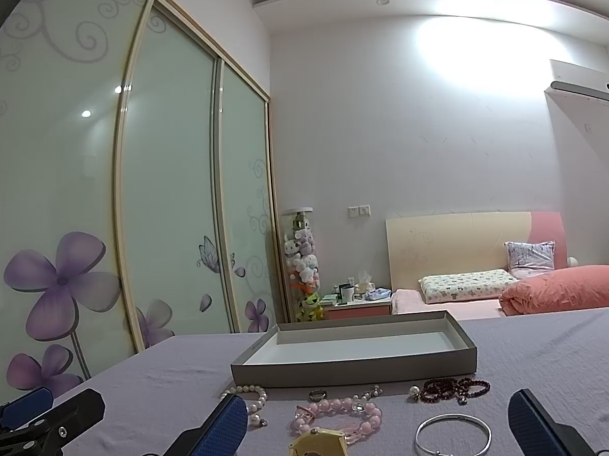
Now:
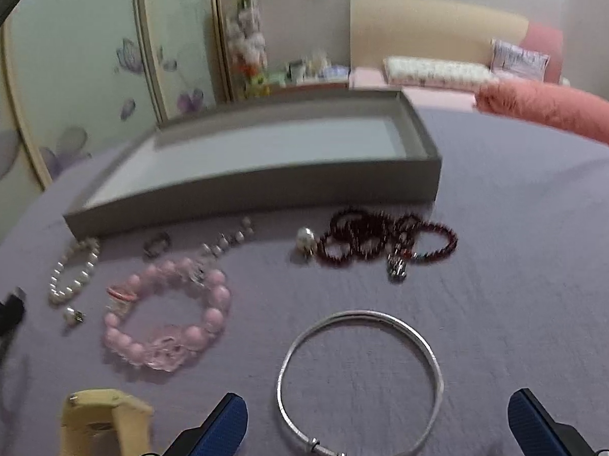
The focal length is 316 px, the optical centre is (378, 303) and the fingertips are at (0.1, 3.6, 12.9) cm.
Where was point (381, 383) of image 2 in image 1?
[464, 437]
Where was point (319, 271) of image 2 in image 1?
[423, 404]
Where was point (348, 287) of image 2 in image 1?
[439, 408]
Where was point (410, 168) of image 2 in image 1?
[461, 354]
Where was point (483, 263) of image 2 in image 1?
[505, 393]
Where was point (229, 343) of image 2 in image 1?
[383, 432]
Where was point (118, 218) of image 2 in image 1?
[277, 378]
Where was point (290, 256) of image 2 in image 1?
[406, 399]
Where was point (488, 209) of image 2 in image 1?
[506, 371]
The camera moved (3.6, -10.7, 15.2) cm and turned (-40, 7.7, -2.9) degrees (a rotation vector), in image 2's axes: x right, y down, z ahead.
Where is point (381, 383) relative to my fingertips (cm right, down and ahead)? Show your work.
In image 1: (464, 437)
Lens distortion: too large to triangulate
Depth ≈ 12.9 cm
Right of the camera = (x − centre x) × depth / focal length = (381 − 378) × 12.9 / 316 = 0.1 cm
Down from the camera = (y − centre y) × depth / focal length = (383 − 303) × 12.9 / 316 = 3.3 cm
From the fingertips = (right, down, depth) − fingertips = (0.1, 3.3, 12.9) − (0.1, 3.6, 12.9) = (0.0, -0.3, 0.0) cm
Is that point where the fingertips would close? yes
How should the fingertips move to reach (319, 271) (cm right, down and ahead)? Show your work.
In image 1: (423, 404)
Lens distortion: too large to triangulate
Depth ≈ 16.7 cm
Right of the camera = (x − centre x) × depth / focal length = (319 − 378) × 16.7 / 316 = -3.1 cm
Down from the camera = (y − centre y) × depth / focal length = (271 − 303) × 16.7 / 316 = -1.7 cm
From the fingertips = (right, down, depth) − fingertips = (-3.1, -1.7, 16.7) − (0.1, 3.6, 12.9) = (-3.2, -5.3, 3.8) cm
Is that point where the fingertips would close? no
